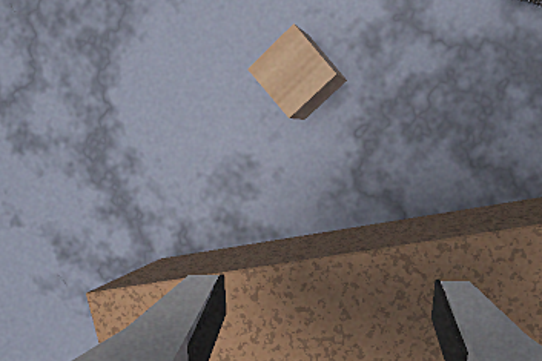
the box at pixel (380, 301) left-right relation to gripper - right
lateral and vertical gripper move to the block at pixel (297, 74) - 1.4 cm to the left / 3.9 cm up
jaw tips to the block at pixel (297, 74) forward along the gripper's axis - 10.9 cm
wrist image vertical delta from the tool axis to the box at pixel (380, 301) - 3.4 cm down
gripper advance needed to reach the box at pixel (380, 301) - 5.5 cm
